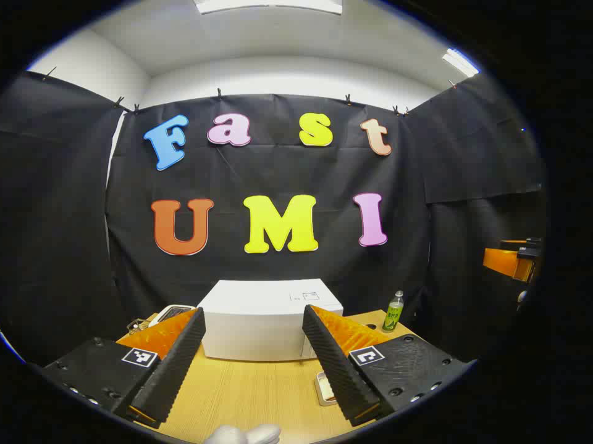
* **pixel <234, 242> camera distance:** 85 cm.
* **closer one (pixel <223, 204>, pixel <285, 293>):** Pixel <285, 293>.
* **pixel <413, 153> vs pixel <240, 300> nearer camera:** Pixel <240, 300>.
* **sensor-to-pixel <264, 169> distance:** 90 cm.
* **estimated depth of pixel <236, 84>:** 89 cm.
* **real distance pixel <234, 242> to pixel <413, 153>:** 120 cm.
